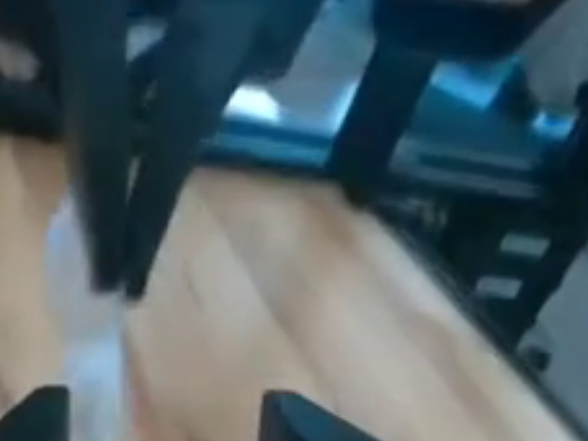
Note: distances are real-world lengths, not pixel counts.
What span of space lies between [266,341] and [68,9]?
30.6cm

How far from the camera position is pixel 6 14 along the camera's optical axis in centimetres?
17.1

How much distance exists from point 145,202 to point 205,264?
33.8 centimetres

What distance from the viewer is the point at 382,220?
2.078 ft

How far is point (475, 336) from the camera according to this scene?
0.53 metres

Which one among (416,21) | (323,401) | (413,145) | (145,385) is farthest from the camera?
(413,145)

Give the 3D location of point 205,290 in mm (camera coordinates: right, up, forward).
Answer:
(-49, -38, 458)

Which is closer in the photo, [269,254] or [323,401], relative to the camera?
[323,401]

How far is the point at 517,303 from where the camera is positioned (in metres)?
0.78

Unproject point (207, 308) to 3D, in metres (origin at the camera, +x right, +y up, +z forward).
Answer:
(-0.046, -0.046, 0.443)

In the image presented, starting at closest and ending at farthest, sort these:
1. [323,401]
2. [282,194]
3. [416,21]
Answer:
[416,21] < [323,401] < [282,194]

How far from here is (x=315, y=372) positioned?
1.409 ft

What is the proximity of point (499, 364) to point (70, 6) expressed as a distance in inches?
16.03

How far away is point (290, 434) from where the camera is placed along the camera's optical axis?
0.291ft

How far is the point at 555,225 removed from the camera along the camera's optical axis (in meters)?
0.76

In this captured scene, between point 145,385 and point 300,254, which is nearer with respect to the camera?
point 145,385

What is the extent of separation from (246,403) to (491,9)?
0.742 ft

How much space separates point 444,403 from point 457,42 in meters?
0.27

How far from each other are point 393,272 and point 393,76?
0.15 meters

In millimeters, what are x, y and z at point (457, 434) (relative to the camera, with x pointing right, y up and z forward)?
(77, -105, 428)

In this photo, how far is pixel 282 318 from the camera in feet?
1.52

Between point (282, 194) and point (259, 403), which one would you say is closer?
point (259, 403)

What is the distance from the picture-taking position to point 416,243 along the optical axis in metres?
0.62
